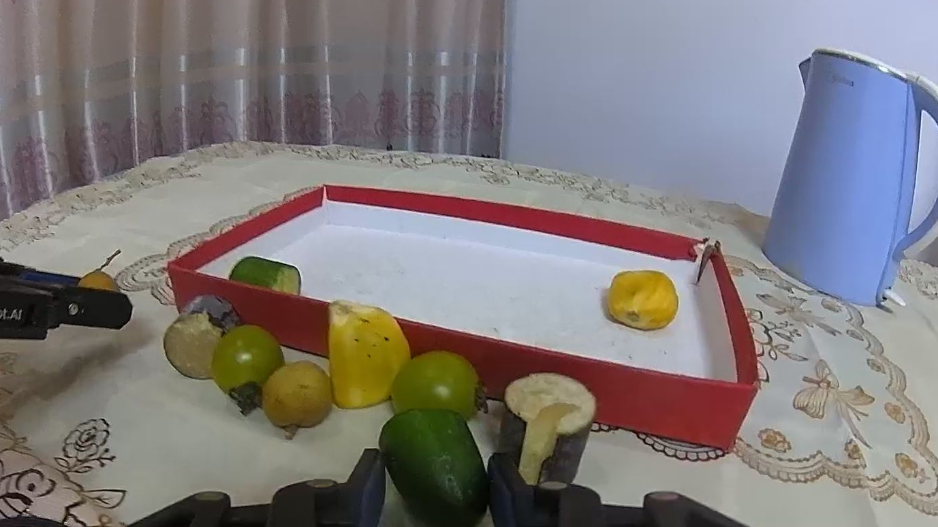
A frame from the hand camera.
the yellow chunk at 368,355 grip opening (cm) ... 3.5
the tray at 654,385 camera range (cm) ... 19.1
